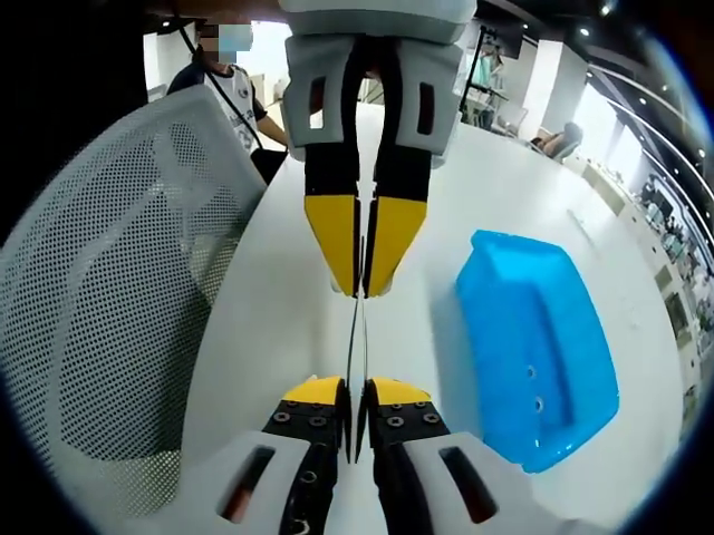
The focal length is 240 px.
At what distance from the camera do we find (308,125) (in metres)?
0.08

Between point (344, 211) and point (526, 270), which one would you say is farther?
point (526, 270)

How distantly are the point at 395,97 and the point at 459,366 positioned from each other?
16.6cm

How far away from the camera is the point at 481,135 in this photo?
558 mm

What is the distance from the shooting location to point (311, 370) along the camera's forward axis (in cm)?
13.8

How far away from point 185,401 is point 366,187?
29.3 centimetres

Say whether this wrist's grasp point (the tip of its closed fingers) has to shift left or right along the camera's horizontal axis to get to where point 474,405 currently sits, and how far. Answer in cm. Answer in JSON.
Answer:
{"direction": "right", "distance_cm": 7.5}

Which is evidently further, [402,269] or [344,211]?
[402,269]

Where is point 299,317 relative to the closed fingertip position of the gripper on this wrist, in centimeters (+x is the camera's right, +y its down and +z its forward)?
(-4.6, -3.0, 3.6)

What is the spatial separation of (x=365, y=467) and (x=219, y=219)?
0.805ft

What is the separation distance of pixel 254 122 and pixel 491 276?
0.91m

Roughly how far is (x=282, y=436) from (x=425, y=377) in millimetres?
110

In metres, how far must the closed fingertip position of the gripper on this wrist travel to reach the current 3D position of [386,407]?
0.05

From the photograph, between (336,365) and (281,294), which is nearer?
(336,365)

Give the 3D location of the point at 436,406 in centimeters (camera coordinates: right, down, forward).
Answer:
(5.0, 8.6, 12.9)

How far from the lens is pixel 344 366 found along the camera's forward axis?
14.3 cm

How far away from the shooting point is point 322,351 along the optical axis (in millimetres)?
147

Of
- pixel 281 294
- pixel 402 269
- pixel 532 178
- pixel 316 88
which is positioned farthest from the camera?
pixel 532 178

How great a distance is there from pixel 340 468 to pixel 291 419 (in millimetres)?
72

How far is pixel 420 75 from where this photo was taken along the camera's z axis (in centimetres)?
7.3

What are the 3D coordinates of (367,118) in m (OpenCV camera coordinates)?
(0.020, -0.370, 0.482)

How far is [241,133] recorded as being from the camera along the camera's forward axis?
2.024ft

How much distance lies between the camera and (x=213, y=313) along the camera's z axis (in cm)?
15.2

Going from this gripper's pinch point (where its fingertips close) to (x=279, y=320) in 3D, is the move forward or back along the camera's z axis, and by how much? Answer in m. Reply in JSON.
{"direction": "forward", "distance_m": 0.032}

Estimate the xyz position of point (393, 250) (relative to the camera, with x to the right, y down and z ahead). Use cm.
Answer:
(1.4, -0.9, 9.7)

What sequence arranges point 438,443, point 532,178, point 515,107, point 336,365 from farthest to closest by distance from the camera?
point 515,107 → point 532,178 → point 336,365 → point 438,443

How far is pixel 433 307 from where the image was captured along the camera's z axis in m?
0.18
